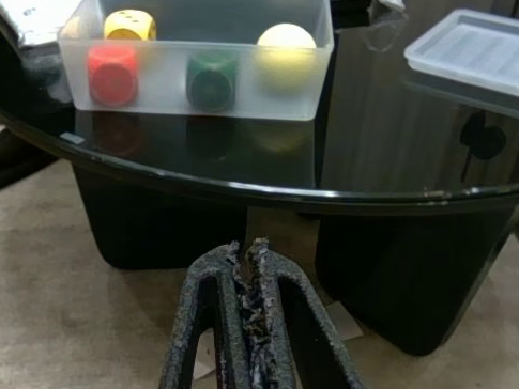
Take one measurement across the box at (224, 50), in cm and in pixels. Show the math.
Physical span ≈ 24.8 cm
Opposite edges: (60, 44), (329, 55)
Span in pixels = sqrt((329 - 60)^2 + (55 - 44)^2) = 269 px
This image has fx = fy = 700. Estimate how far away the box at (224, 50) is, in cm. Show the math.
Distance = focal length * physical span / span in pixels = 700 * 24.8 / 269 = 64.5 cm
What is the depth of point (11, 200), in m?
1.327
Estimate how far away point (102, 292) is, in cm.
112.1
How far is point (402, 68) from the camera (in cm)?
77.2
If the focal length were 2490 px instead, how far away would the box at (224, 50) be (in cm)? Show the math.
Distance = focal length * physical span / span in pixels = 2490 * 24.8 / 269 = 229.6 cm
